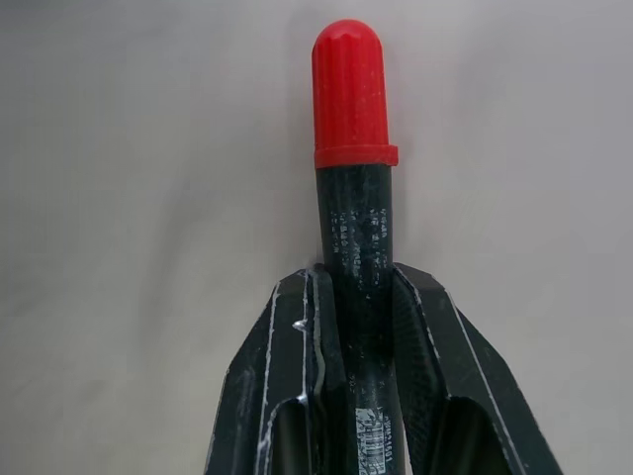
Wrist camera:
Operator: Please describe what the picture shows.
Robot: The picture shows a dark marker with a red cap held between the two black jaws of a gripper, above a plain greyish surface.
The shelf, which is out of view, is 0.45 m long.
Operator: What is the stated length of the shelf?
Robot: 0.45 m.
Operator: For this image, determine the depth of the red marker seen at x=354, y=188. (Unit: inches)
Robot: Approx. 3 in
Operator: Is the spot at pixel x=440, y=420 or the spot at pixel x=188, y=23 the nearer one?
Robot: The spot at pixel x=440, y=420
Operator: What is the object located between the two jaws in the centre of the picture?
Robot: It is a marker.
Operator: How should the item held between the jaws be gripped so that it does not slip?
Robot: Firmly, around the middle of its body.
